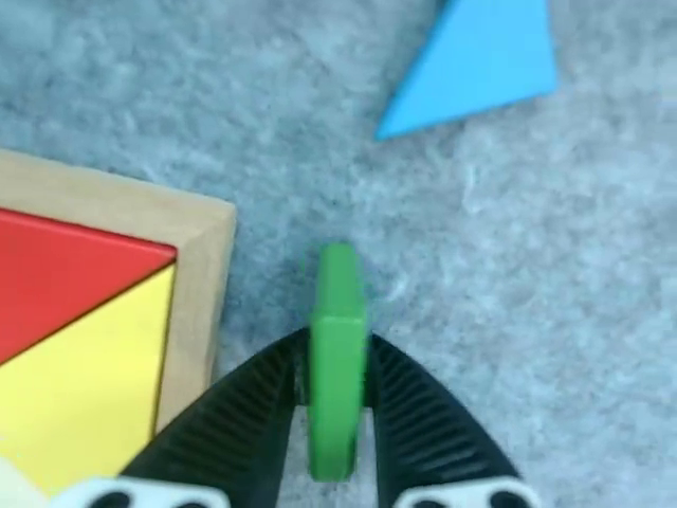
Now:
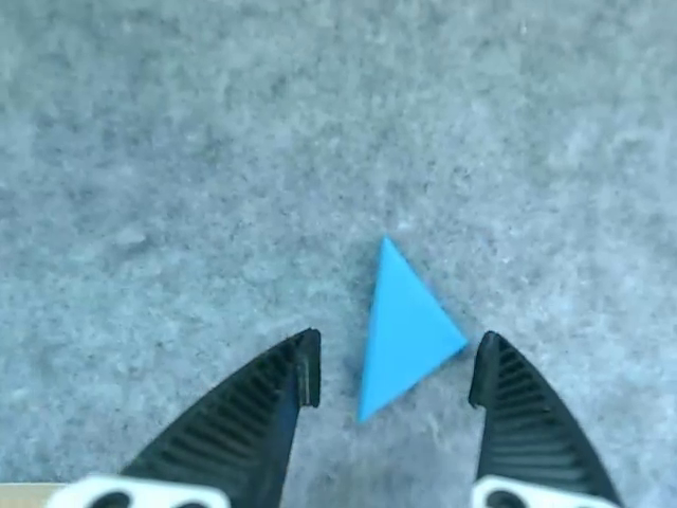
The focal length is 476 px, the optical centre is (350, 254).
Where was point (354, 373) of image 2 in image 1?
[391, 91]
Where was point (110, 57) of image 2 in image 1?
out of view
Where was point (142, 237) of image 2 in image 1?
out of view
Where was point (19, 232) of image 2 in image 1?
out of view
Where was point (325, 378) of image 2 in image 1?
[351, 87]
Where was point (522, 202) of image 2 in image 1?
out of view
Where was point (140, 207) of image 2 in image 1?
out of view
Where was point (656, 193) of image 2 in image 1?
out of view
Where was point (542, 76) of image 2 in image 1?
out of view
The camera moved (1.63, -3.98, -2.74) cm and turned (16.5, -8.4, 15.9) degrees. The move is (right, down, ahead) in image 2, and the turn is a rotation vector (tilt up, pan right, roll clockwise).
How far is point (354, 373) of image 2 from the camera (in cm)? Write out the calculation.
Same point in image 1: (391, 91)
Lens distortion: small
Corrected for the turn = (391, 91) rotated by (-16.5, 8.4, -15.9) degrees = (432, 217)
Disparity in y = 217 - 373 = -156 px
Pixels from centre = 217 - 254 = -37 px
Depth = (focal length * move down - pixels from centre * move ahead) / disparity = (476 * (-3.98) - (-37) * (-2.74)) / (-156) = (-1894.48 - 101.38) / (-156) = -1995.86 / (-156) = 12.8 cm
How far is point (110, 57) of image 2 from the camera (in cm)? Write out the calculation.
Same point in image 1: out of view, so can't triangulate
Depth by eye: about 12.9 cm
